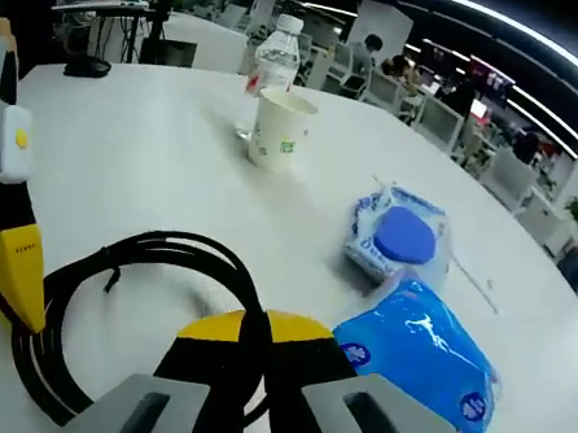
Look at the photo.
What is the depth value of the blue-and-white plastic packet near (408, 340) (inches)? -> 4.5 in
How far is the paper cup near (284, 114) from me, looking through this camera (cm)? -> 28.5 cm
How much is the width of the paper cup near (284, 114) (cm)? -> 5.7 cm
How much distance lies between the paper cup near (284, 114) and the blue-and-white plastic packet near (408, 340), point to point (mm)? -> 240 mm
